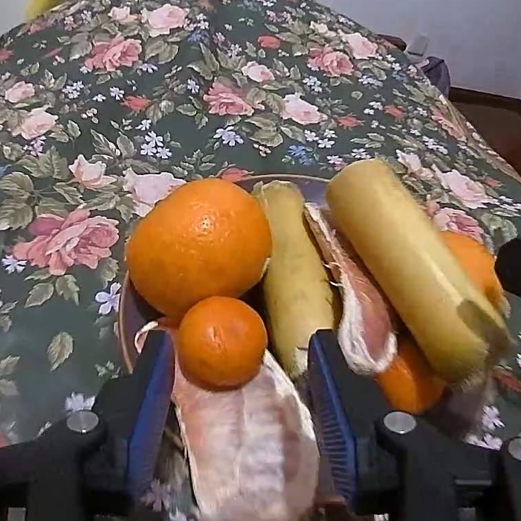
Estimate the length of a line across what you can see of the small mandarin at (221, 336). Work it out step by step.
True span: about 3.6 cm
Edges: (221, 296), (221, 390)
Span in the image = 390 - 296 = 94 px
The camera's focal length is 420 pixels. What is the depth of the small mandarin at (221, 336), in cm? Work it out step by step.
Distance from the camera = focal length * true span / span in the image = 420 * 3.6 / 94 = 16.1 cm
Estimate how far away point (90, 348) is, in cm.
18.0
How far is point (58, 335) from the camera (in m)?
0.180
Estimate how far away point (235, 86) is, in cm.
40.0
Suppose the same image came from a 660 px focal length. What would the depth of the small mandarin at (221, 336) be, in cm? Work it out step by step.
Distance from the camera = focal length * true span / span in the image = 660 * 3.6 / 94 = 25.3 cm
